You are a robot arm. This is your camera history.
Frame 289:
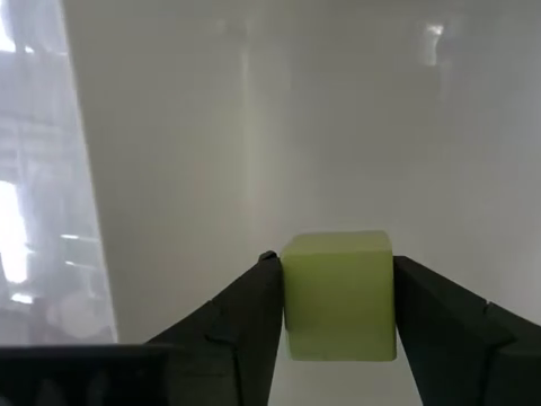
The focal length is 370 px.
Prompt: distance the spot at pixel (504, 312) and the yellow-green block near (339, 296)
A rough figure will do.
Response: My estimate is 4 cm.

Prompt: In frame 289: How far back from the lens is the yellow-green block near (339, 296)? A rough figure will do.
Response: Looks like 9 cm.

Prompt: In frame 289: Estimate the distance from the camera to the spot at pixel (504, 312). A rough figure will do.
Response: Estimated at 7 cm.

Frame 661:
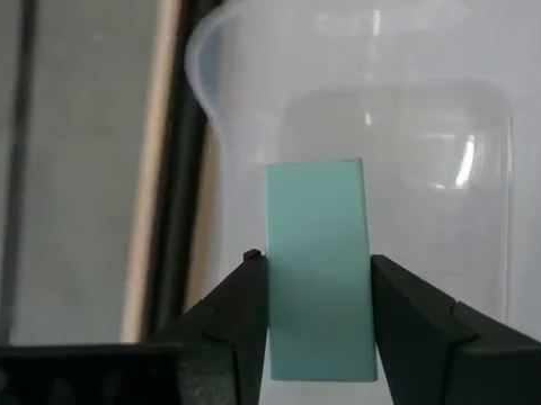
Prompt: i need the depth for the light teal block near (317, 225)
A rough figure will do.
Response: About 10 cm.

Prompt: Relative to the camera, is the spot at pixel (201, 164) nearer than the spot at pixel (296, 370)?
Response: No

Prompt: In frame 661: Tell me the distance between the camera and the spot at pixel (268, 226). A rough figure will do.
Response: The camera is 10 cm from the spot at pixel (268, 226).

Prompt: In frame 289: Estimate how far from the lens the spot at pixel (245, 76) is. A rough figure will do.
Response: Estimated at 16 cm.

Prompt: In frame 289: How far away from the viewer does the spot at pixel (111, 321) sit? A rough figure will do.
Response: Close to 21 cm.

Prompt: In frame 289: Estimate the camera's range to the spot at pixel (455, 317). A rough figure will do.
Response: Around 7 cm.

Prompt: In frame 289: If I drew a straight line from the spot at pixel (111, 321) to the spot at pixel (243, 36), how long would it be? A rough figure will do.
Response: I get 17 cm.

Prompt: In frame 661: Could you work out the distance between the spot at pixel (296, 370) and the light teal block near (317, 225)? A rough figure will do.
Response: 4 cm or so.

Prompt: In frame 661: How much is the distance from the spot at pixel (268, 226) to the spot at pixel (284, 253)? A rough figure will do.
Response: Around 1 cm, point to point.

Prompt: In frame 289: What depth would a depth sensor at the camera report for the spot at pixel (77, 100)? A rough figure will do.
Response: Looks like 18 cm.

